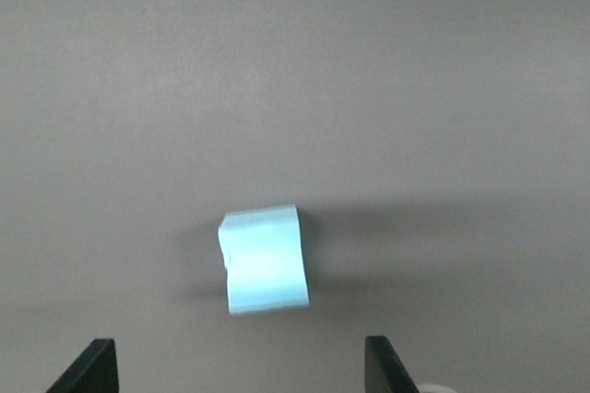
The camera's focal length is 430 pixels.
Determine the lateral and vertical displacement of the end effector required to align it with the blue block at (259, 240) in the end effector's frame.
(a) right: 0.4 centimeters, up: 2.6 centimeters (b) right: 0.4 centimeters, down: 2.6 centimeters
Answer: a
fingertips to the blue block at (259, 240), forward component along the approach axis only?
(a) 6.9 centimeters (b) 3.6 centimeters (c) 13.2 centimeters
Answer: c
